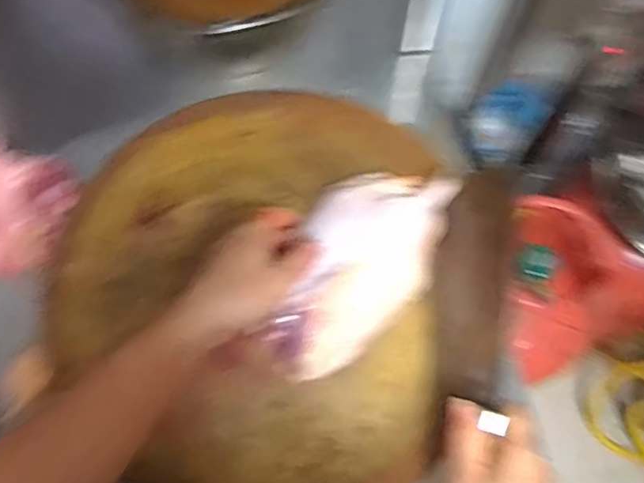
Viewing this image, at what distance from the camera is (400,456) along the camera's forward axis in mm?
496

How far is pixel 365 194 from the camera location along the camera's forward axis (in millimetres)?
532

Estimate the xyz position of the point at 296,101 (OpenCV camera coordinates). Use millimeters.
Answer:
(-27, -146, 614)

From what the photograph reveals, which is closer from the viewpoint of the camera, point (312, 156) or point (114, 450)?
point (114, 450)

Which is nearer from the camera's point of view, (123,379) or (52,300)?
(123,379)

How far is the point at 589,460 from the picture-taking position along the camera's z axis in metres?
1.530

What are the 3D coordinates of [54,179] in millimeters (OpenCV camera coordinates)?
(-290, -69, 650)

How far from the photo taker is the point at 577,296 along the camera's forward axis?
1.015 meters

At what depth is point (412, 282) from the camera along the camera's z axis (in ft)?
1.703

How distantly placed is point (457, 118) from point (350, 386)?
111.4cm

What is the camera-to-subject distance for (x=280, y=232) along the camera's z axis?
0.488 m

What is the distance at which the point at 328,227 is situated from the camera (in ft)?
1.688

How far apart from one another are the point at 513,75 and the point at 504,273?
995 mm

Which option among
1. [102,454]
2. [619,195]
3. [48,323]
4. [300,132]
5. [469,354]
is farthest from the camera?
[619,195]

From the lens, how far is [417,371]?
507 millimetres

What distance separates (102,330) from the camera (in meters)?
0.545

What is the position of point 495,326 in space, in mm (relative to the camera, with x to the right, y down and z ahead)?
(128, 62, 451)

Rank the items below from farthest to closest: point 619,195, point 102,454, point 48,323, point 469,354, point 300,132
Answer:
point 619,195 → point 300,132 → point 48,323 → point 469,354 → point 102,454

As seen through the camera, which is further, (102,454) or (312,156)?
(312,156)

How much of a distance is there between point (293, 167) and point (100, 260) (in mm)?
202

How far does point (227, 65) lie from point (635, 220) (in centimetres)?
74.8

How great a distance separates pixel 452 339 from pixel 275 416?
0.514ft

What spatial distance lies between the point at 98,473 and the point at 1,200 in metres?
0.371
